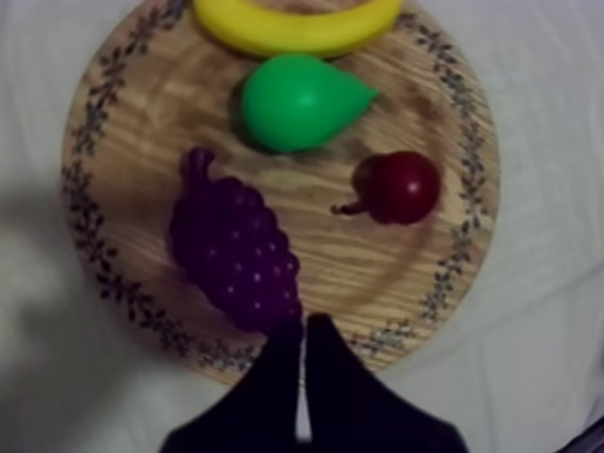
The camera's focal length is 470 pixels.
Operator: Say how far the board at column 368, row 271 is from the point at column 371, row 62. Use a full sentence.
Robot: distance from the board at column 368, row 271 to the point at column 371, row 62 is roughly 6.3 inches
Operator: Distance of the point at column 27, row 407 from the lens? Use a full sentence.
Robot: The camera sees the point at column 27, row 407 at a depth of 11.7 inches.
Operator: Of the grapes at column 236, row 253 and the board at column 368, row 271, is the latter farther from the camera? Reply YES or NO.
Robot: YES
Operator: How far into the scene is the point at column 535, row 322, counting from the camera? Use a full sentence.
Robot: The point at column 535, row 322 is at a depth of 14.6 inches.
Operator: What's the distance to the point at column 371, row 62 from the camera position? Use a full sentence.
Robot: Seen from the camera, the point at column 371, row 62 lies at a depth of 13.4 inches.
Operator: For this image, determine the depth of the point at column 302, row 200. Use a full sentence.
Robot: The estimated depth of the point at column 302, row 200 from the camera is 13.1 inches.
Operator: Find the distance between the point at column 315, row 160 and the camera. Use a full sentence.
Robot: Along the camera's viewing axis, the point at column 315, row 160 is 13.1 inches out.
